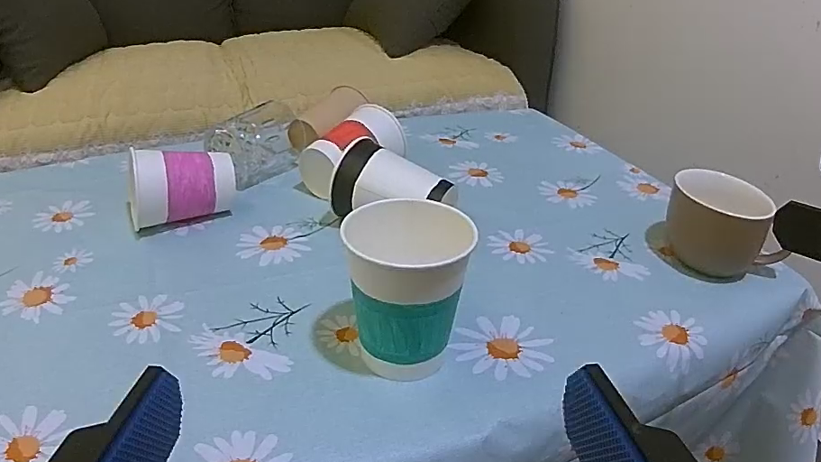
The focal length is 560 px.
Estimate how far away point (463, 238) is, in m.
0.307
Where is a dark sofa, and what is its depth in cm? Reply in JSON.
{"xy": [230, 20], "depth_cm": 135.0}
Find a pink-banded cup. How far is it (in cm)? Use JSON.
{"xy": [182, 187], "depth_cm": 45.1}
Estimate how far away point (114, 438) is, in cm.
8.6
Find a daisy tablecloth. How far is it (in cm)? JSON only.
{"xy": [31, 345], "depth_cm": 32.8}
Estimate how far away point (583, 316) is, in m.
0.380
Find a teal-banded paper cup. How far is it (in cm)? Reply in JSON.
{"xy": [407, 288], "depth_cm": 28.2}
